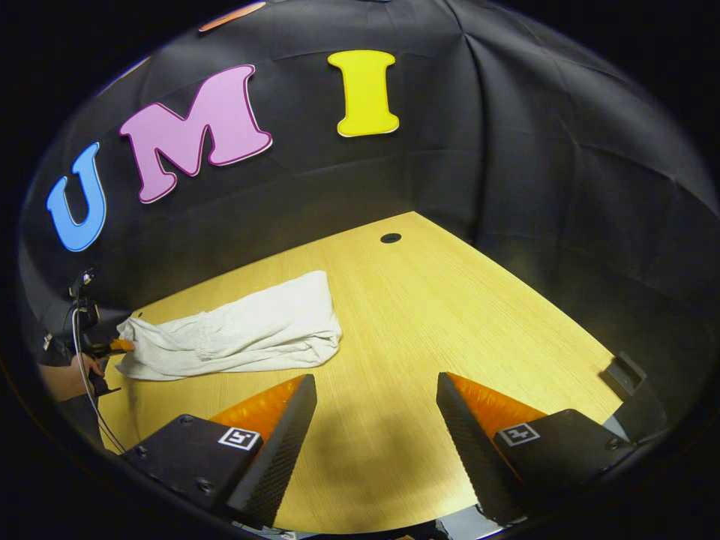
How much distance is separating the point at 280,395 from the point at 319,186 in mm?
585

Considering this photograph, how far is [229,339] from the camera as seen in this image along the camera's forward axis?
1.271 feet

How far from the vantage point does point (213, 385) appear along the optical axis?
12.39 inches

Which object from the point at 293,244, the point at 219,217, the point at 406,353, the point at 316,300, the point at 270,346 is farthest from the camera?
the point at 293,244

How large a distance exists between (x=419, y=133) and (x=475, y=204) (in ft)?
1.010

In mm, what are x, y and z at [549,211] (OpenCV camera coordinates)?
(556, -204, 528)

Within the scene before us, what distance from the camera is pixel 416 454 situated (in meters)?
0.180

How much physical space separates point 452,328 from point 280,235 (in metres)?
0.527

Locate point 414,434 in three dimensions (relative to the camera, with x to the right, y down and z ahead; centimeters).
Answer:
(5.9, 20.9, 20.5)

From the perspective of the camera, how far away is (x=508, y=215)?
62.4cm

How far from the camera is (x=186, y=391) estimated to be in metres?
0.303

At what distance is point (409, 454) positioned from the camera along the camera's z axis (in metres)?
0.183

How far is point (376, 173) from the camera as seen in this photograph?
0.622m

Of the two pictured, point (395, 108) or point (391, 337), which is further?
point (395, 108)

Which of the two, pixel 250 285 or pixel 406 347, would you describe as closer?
pixel 406 347

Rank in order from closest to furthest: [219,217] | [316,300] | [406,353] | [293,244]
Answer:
[406,353] → [316,300] → [219,217] → [293,244]

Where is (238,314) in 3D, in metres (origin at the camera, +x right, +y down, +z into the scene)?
(-0.256, 0.105, 0.455)

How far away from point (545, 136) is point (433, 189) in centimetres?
42.5

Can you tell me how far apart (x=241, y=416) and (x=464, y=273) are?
445 mm

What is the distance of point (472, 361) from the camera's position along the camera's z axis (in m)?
0.273

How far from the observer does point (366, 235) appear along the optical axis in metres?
0.669

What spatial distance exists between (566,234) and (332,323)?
712 mm

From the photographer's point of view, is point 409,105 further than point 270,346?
Yes
